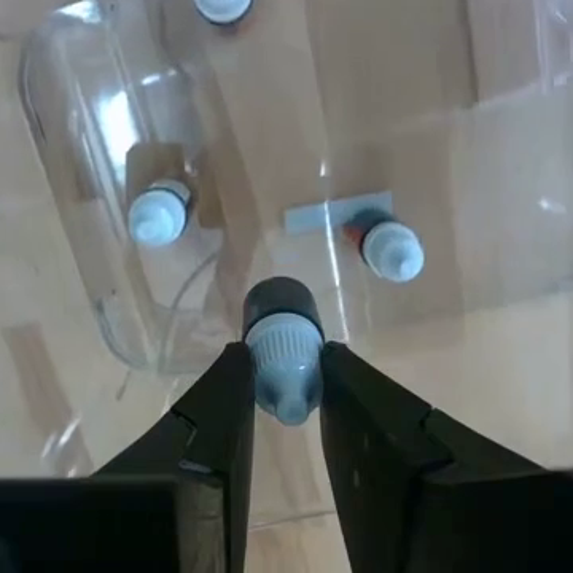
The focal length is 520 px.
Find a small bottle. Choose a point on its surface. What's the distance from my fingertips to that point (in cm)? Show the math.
Where the fingertips would meet: pixel (295, 373), depth ~ 10.9 cm
Small bottle: pixel (158, 212), depth ~ 15.9 cm
Ahead = object depth - fingertip depth = 15.9 - 10.9 = 5.0 cm
Right of the fingertips ~ -3.7 cm
Down from the fingertips ~ -4.1 cm
Straight-line distance = sqrt(ahead**2 + right**2 + down**2) = sqrt(5.0**2 + (-3.7)**2 + (-4.1)**2) = 7.4 cm
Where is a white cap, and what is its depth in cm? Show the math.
Location: (392, 247)
Opposite edges: (375, 271), (414, 232)
Apparent size = sqrt((414 - 375)**2 + (271 - 232)**2) = 55 px
Real size ~ 1.8 cm
Depth = focal length * real size / apparent size = 520 * 1.8 / 55 = 17.0 cm
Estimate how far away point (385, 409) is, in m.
0.075
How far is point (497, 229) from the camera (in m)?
0.205
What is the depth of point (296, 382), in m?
0.101
